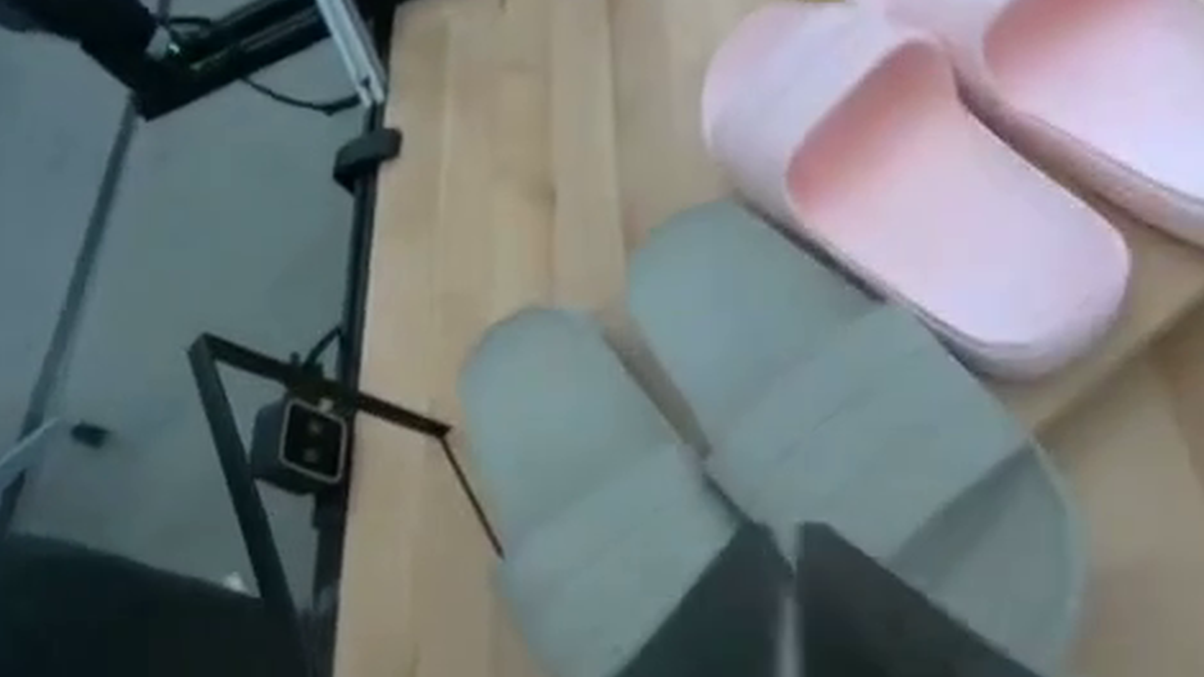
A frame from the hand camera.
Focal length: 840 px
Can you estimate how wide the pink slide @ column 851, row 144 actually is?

That'd be about 8.6 cm.

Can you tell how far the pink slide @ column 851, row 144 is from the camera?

37.0 cm, roughly.

